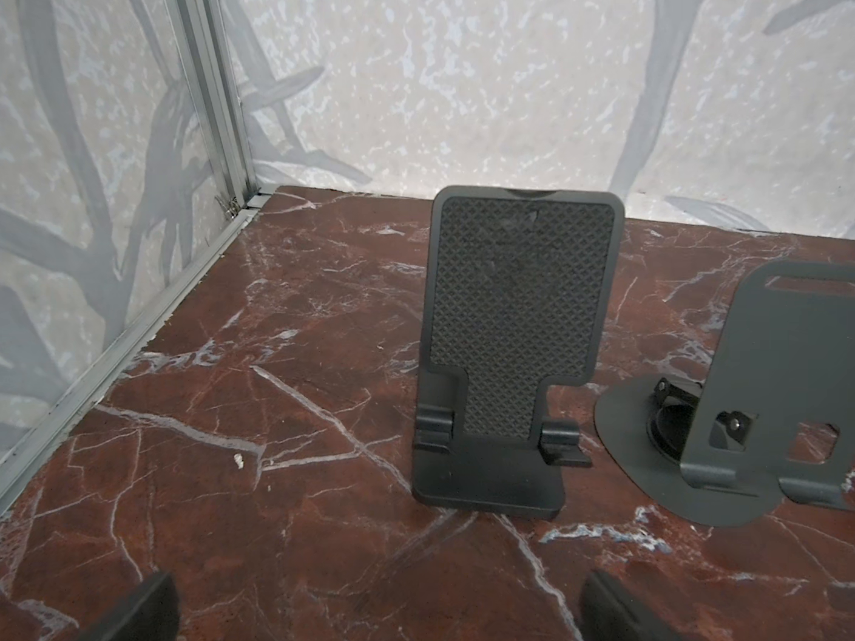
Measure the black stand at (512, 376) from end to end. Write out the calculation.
Physical size ≈ 12.7 cm
Edge pixels: (499, 512), (530, 191)
Size in pixels = √((530 - 499)² + (512 - 191)²) = 322 px
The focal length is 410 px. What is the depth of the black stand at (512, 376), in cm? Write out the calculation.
Distance from the camera = focal length × physical size / size in pixels = 410 × 12.7 / 322 = 16.2 cm
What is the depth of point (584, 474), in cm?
20.0
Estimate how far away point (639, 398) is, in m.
0.227
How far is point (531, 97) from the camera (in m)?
0.357
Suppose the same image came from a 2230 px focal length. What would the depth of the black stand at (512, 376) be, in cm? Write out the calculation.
Distance from the camera = focal length × physical size / size in pixels = 2230 × 12.7 / 322 = 88.0 cm
